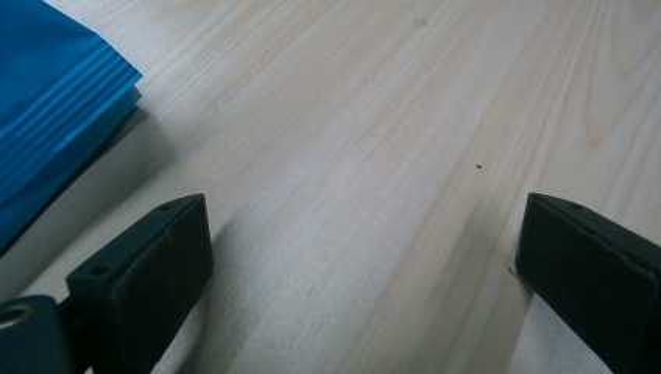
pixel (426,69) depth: 13.6 cm
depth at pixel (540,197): 8.2 cm
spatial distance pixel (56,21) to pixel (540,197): 12.2 cm
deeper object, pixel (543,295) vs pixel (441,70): pixel (441,70)
